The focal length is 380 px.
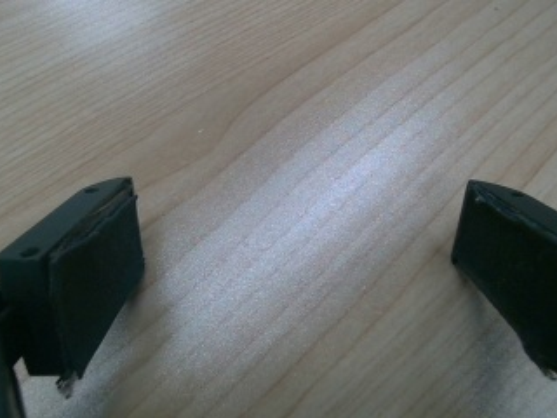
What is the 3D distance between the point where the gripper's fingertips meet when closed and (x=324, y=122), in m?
0.032

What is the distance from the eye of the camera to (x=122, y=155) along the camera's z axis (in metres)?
0.114

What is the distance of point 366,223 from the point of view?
10.8 centimetres

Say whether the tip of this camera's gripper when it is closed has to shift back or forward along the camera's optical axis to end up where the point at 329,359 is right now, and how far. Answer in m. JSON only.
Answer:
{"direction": "back", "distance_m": 0.018}

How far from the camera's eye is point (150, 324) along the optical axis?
3.73 inches

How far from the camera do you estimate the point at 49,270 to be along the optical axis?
0.198 feet

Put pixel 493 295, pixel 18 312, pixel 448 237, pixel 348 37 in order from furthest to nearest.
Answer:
pixel 348 37, pixel 448 237, pixel 493 295, pixel 18 312

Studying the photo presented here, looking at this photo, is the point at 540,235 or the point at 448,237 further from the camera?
the point at 448,237

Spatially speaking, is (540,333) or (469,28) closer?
(540,333)

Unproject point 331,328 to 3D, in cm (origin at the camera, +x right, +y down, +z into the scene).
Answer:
(1.3, 3.0, 9.6)

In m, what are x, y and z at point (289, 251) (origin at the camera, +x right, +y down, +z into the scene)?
(0.003, 0.012, 0.104)

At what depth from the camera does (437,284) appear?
0.334 feet

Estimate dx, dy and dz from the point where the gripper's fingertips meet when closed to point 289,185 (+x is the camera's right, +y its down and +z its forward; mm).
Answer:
(-5, -9, 0)

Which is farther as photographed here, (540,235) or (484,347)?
(484,347)

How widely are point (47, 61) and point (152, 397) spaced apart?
0.114 metres

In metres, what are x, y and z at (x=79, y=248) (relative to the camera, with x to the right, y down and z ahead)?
(-0.035, 0.007, 0.066)

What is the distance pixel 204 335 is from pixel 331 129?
7.2 cm

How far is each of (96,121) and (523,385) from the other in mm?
140

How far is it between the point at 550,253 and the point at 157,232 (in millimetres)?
90

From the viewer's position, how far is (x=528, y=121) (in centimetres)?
12.5

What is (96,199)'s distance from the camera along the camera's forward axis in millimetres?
77

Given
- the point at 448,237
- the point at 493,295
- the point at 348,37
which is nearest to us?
the point at 493,295

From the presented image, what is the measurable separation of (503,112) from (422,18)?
1.87 inches

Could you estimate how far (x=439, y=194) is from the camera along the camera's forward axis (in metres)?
0.113

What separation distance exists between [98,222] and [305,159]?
0.063 metres

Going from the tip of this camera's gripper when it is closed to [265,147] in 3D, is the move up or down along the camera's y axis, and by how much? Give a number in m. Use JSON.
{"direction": "up", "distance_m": 0.021}

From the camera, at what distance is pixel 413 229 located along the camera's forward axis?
108 mm
